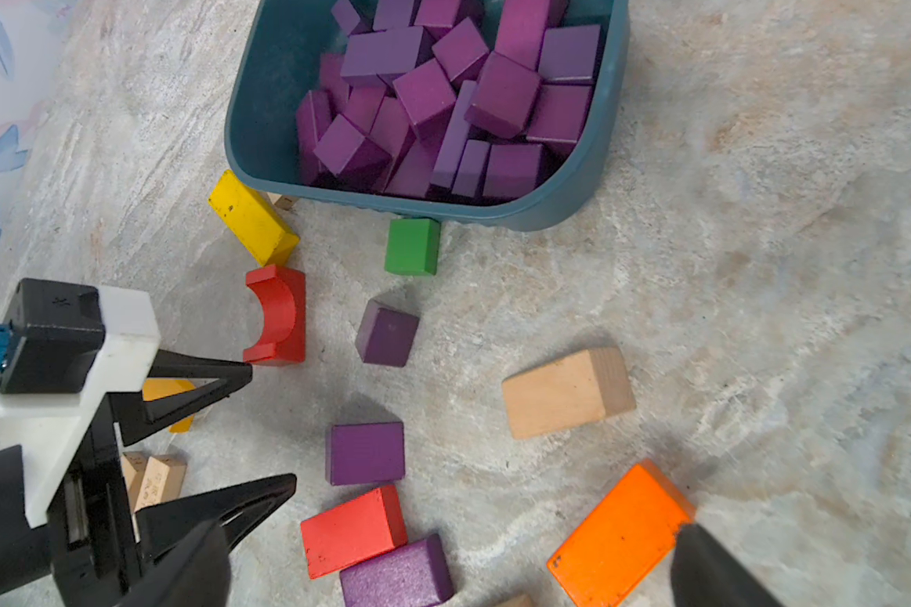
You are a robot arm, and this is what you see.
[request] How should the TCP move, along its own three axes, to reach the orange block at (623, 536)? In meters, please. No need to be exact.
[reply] 0.07 m to the right, 0.12 m down and 0.09 m forward.
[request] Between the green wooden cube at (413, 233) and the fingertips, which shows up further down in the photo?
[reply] The fingertips.
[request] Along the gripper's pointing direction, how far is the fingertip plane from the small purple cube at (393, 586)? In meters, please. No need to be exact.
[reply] 0.12 m.
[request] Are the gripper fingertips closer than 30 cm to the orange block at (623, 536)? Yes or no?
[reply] Yes.
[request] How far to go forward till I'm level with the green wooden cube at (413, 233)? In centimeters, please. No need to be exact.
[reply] 24 cm.
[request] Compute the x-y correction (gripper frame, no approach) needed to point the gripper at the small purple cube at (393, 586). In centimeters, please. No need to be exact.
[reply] 4 cm to the left and 19 cm down.
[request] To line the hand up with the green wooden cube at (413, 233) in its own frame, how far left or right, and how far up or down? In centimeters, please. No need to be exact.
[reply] 3 cm to the left and 5 cm down.
